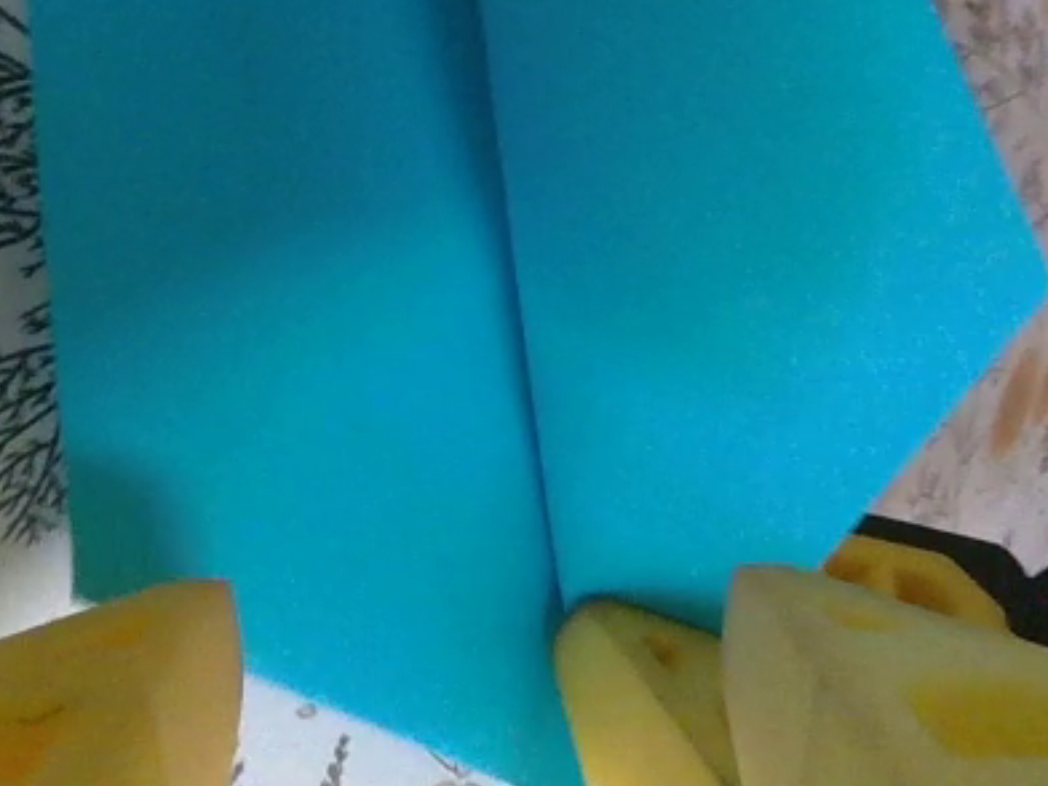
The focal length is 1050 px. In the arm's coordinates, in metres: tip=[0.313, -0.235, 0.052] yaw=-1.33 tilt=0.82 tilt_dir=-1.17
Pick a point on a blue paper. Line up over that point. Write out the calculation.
Blue paper: at (760, 225)
Spot straight below the gripper: (288, 503)
Error right in the picture ≈ 0.036 m
Error up in the picture ≈ 0.030 m
Picture right, in the arm's axes = (cos(yaw), sin(yaw)) = (cos(-1.33), sin(-1.33)) = (0.238, -0.971)
Picture up, in the arm's axes = (-sin(yaw), cos(yaw)) = (0.971, 0.238)
Move = error right * picture right + error up * picture up = 0.036 * (0.238, -0.971) + 0.030 * (0.971, 0.238) = (0.038, -0.028) m
New position = tip + move = (0.313, -0.235) + (0.038, -0.028) = (0.351, -0.263) m
Distance to move = sqrt(0.038^2 + (-0.028)^2) = 0.047 m
Lined up already (within 0.02 m)? 0.047 >= 0.02, so no
